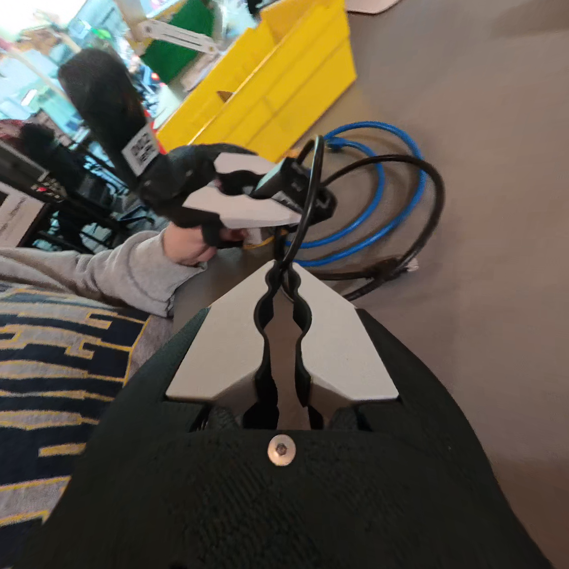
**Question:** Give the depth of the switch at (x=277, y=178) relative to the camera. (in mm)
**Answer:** 166 mm

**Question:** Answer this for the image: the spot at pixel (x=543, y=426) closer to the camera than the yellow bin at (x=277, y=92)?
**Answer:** Yep

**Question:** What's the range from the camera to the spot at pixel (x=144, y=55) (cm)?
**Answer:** 80.4 cm

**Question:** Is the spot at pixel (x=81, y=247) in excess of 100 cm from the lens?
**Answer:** Yep

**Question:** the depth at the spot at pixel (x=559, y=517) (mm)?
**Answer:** 105 mm

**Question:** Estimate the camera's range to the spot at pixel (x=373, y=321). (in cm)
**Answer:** 9.0 cm

